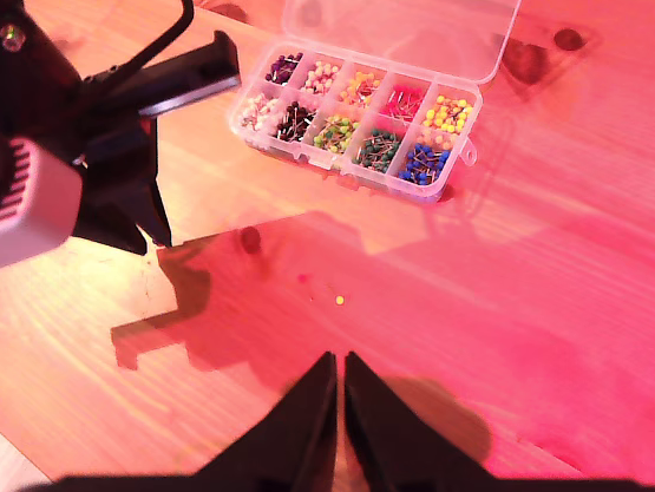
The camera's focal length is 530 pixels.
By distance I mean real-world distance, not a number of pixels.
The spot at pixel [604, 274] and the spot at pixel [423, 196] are 8.8 cm apart.
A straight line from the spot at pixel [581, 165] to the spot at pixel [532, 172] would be 2.2 cm long.
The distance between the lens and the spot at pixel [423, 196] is 26.2 cm.
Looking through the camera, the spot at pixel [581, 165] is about 25.7 cm away.
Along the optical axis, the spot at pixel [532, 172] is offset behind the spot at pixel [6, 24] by 8.8 cm.
